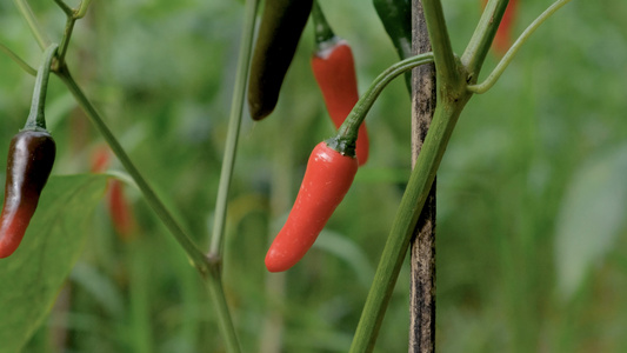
Give your best guess for how wide the red chili pepper at (312, 205) is. Answer in a sentence.
Answer:
The true width of the red chili pepper at (312, 205) is 0.4 inches.
Which one is physically bigger: the red chili pepper at (312, 205), or the green plant stem at (137, 174)? Answer in a sentence.
Answer:
Setting the red chili pepper at (312, 205) against the green plant stem at (137, 174), the bigger one is the green plant stem.
What's the length of the vector from the green plant stem at (137, 174) to the chili pepper stem at (369, 99)? Answer in a sentence.
Answer:
Measured point to point, the green plant stem at (137, 174) and the chili pepper stem at (369, 99) are 3.1 inches apart.
What's the real length of the chili pepper stem at (369, 99), longest dimension? Answer in a sentence.
Answer:
Based on the photo, the length of the chili pepper stem at (369, 99) is estimated at 1.5 inches.
